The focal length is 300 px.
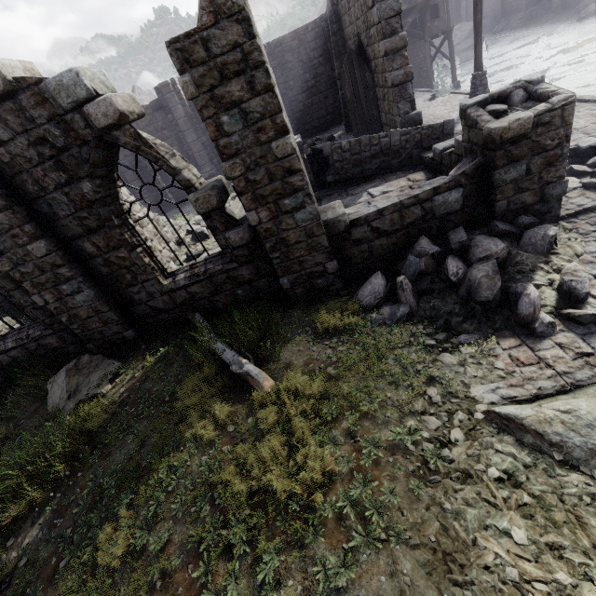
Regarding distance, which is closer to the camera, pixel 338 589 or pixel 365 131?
pixel 338 589

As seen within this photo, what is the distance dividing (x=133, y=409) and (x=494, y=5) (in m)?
64.7

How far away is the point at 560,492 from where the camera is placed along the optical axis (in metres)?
3.09

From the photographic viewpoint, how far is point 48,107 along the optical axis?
5031 mm

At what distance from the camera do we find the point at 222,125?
502 cm

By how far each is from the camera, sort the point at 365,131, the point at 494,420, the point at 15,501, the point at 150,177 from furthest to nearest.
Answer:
the point at 150,177 > the point at 365,131 > the point at 15,501 > the point at 494,420

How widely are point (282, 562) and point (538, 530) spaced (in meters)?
2.57

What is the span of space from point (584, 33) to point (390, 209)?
39.0m

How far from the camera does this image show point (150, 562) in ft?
11.8

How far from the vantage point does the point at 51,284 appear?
6621mm

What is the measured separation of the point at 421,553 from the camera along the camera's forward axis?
293cm

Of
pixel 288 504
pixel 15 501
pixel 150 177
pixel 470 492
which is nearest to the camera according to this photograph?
pixel 470 492

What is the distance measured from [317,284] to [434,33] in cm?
3278

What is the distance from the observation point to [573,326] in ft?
14.9

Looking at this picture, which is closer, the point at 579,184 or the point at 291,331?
the point at 291,331

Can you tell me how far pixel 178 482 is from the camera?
4289mm

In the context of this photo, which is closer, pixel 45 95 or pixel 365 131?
pixel 45 95

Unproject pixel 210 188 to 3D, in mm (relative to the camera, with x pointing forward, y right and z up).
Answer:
(5844, -1707, 2146)

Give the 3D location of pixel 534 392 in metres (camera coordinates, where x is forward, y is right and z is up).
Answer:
(3.93, 3.11, -1.25)

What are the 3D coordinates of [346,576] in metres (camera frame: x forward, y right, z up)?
(2.91, 0.48, -2.72)

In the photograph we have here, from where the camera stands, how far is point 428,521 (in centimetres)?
314

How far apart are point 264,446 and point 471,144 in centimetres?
690

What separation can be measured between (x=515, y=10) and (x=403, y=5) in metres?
29.5
